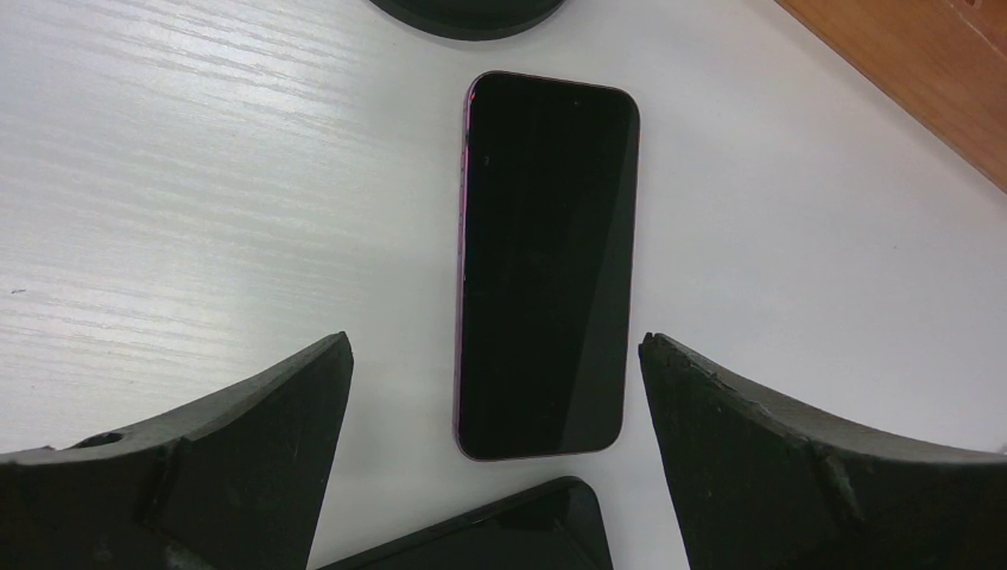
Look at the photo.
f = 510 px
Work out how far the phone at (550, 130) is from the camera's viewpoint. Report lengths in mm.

196 mm

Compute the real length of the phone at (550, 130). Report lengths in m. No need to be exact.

0.15 m

